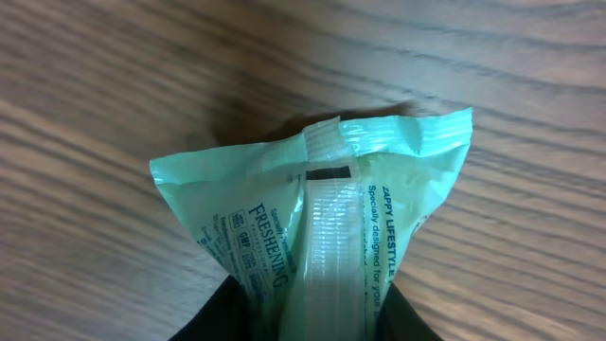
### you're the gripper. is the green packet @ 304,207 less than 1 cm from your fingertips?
no

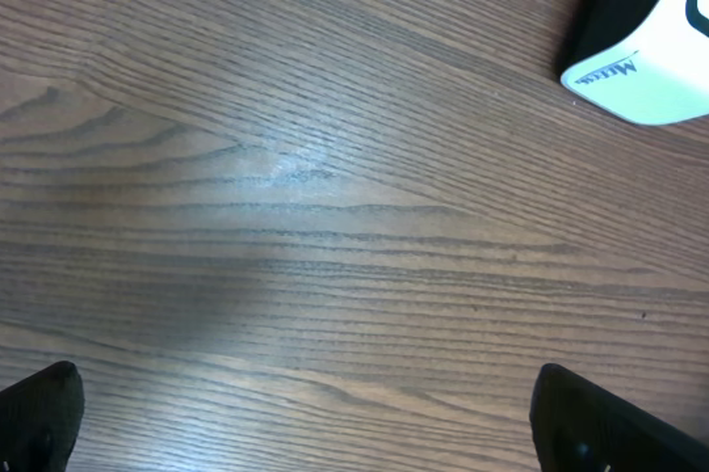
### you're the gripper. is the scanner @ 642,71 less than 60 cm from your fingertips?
yes

